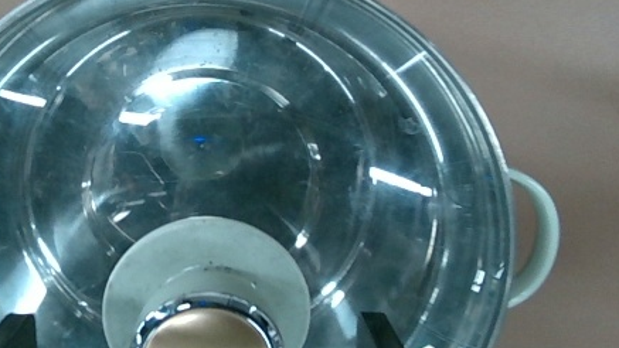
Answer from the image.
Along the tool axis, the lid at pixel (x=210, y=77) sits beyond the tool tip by 5.5 cm.
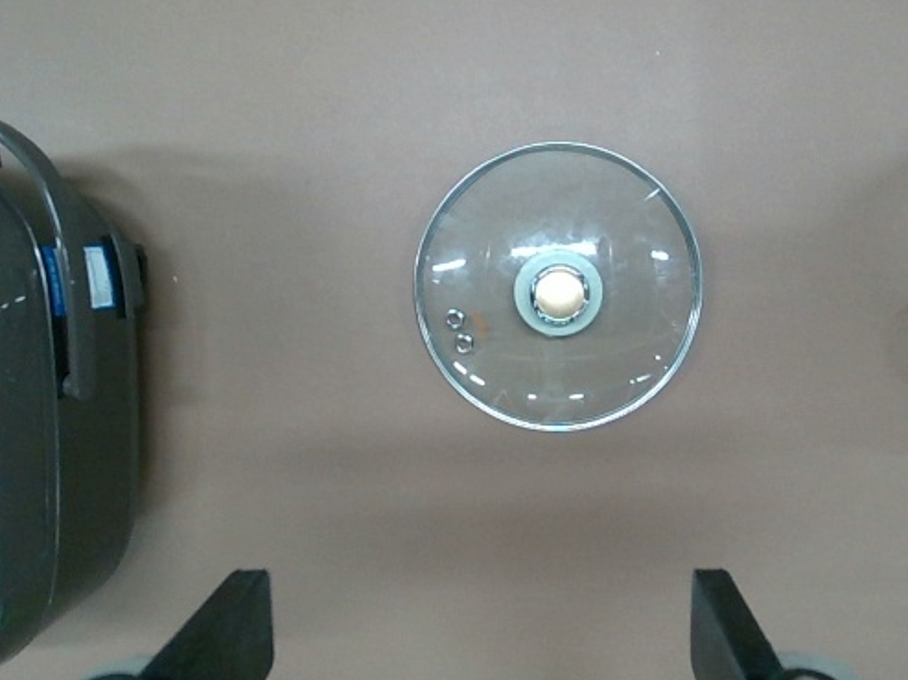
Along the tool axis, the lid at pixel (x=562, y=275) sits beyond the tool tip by 39.7 cm.
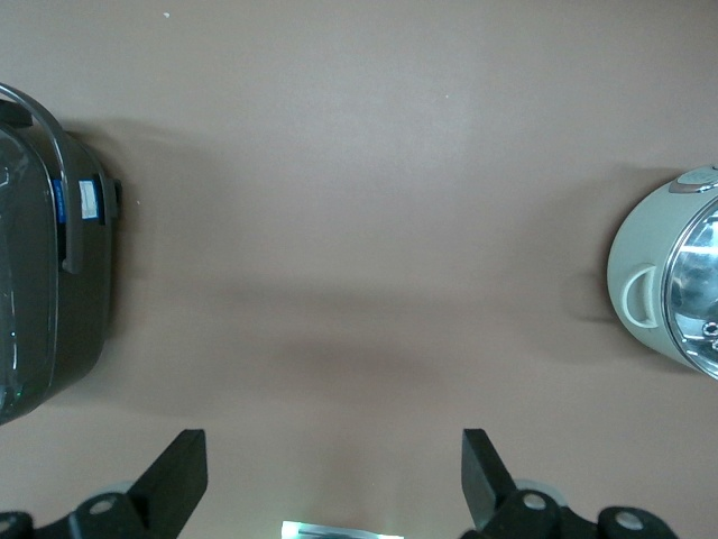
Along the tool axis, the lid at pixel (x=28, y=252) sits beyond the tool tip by 28.6 cm.
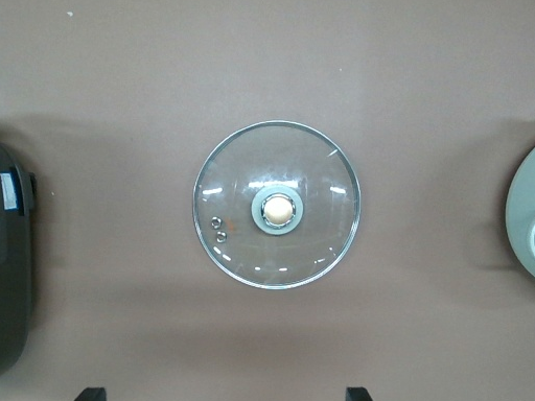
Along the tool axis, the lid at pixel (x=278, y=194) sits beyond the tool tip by 39.4 cm.
